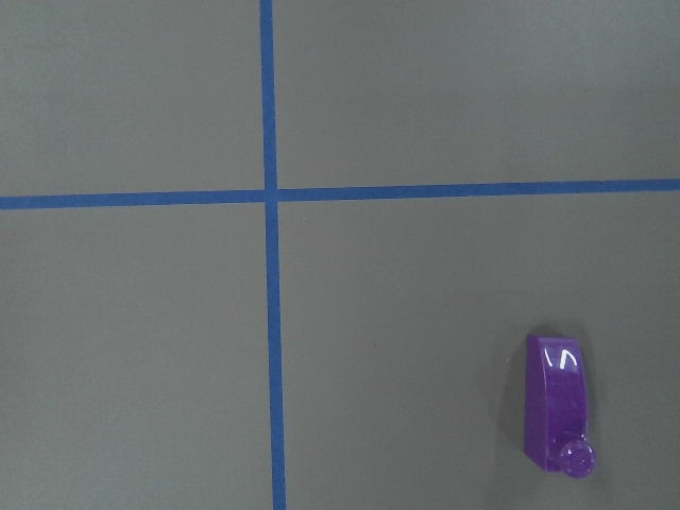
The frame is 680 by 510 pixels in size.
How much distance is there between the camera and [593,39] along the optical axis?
16.18 inches

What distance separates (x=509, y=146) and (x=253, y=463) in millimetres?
328

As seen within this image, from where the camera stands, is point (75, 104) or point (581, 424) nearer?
point (581, 424)

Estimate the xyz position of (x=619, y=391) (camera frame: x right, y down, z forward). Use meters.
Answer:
(0.229, 0.110, 0.402)

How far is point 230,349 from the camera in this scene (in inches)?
15.38

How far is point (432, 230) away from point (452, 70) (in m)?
0.133

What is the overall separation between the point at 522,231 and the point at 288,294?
7.75 inches

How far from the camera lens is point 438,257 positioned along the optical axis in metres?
0.399

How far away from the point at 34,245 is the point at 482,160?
1.198ft

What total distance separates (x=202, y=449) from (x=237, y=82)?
0.294 meters

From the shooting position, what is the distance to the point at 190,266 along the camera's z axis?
1.286ft

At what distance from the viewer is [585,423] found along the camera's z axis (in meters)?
0.363

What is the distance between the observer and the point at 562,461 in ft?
1.152

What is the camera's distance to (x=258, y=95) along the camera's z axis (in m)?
0.399

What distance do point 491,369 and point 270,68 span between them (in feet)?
0.991

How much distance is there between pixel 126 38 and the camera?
0.397 m

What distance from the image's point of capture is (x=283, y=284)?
39.4 cm

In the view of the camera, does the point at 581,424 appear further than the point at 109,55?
No

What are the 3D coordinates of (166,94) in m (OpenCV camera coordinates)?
(-0.140, -0.131, 0.396)

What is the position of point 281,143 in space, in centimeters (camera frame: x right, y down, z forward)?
(-4.8, -9.1, 39.8)
